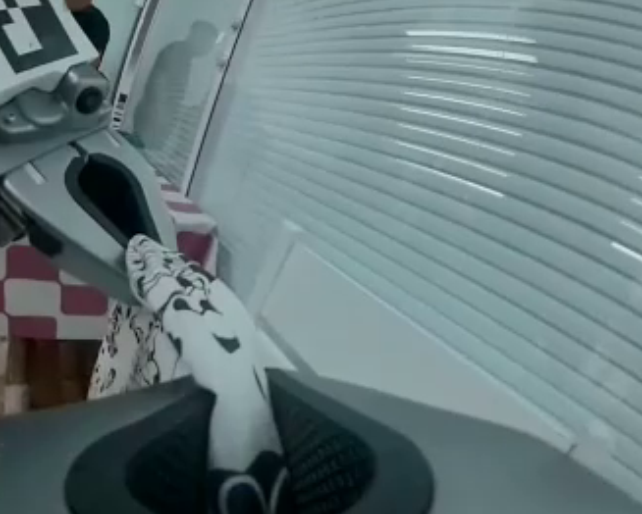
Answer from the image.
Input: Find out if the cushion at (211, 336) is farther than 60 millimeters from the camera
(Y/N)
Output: Y
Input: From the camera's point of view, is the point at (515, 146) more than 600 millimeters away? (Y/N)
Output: N
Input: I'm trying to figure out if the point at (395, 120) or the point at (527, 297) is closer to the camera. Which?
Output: the point at (527, 297)
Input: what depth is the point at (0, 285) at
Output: 287 millimeters
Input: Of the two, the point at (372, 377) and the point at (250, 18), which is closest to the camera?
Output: the point at (372, 377)
